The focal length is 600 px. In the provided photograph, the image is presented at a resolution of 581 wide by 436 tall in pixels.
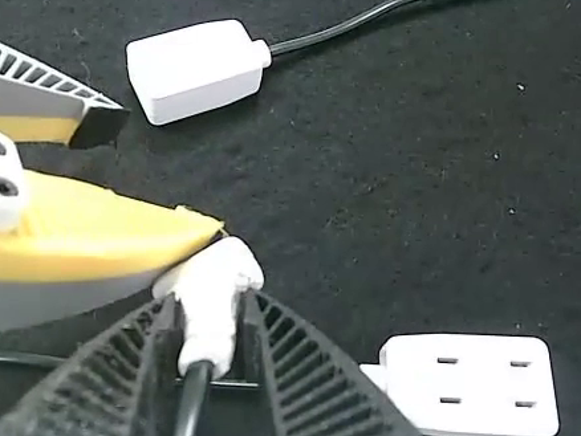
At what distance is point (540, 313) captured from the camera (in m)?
0.224

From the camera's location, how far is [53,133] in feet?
0.493

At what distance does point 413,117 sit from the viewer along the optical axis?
25.7cm

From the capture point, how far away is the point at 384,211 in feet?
0.771

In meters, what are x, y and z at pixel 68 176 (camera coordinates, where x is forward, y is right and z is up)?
(0.226, -0.085, 0.016)

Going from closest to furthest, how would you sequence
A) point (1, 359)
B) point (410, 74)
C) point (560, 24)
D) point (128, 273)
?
1. point (128, 273)
2. point (1, 359)
3. point (410, 74)
4. point (560, 24)

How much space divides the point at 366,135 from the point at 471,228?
0.180ft

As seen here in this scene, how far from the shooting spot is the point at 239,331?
4.79 inches

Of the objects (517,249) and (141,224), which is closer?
(141,224)

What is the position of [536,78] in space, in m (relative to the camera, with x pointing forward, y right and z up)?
(0.273, 0.107, 0.061)

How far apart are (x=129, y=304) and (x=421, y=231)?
0.112 m

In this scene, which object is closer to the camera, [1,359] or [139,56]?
[1,359]

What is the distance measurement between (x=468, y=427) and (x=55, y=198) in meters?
0.135

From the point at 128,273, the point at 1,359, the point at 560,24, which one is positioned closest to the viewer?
the point at 128,273

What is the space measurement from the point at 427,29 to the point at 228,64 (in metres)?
0.101

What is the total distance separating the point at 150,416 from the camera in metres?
0.100

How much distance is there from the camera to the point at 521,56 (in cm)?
27.8

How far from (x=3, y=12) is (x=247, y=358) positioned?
8.58 inches

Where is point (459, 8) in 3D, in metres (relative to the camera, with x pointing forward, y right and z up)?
(0.287, 0.077, 0.097)

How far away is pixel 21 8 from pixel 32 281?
0.653ft

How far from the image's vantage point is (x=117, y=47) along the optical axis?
254mm

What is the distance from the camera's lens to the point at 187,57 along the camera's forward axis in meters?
0.230

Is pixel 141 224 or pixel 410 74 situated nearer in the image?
pixel 141 224
